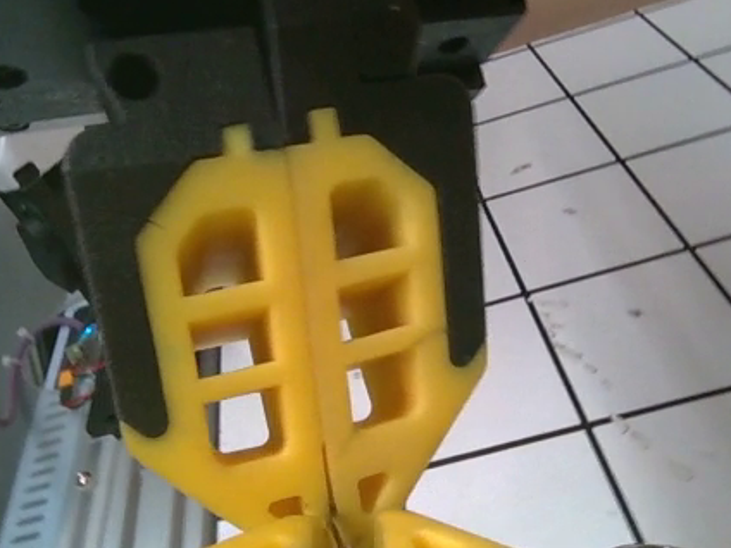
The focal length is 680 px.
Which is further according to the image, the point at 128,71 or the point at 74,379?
the point at 74,379

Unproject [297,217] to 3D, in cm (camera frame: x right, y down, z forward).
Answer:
(-0.9, -0.7, 8.5)

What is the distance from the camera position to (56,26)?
0.272 ft

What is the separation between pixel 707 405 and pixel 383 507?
0.966 ft

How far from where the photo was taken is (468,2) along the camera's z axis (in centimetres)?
11.8

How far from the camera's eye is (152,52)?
8.1cm

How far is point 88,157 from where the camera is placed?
0.253 feet

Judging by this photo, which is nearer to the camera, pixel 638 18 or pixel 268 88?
pixel 268 88

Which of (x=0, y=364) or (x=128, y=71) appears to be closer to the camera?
(x=128, y=71)

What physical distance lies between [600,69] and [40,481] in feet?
1.733

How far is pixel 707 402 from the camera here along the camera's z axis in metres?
0.340

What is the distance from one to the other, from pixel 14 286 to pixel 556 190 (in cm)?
44.5

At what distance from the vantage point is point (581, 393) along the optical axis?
0.361 meters

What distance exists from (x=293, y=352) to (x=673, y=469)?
289mm

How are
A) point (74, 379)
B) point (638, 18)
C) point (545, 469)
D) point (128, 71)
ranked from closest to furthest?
point (128, 71) < point (545, 469) < point (74, 379) < point (638, 18)

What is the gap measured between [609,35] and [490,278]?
315mm

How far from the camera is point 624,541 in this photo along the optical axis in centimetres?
30.0

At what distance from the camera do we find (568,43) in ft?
2.063

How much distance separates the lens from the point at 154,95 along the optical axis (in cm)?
8.1

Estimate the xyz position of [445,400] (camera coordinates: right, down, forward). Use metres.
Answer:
(0.011, 0.018, 0.097)

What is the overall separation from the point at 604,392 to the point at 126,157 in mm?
327

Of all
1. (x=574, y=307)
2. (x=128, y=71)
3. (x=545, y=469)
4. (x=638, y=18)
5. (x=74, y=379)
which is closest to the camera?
(x=128, y=71)

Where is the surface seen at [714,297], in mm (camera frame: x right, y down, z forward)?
(193, 13, 385)
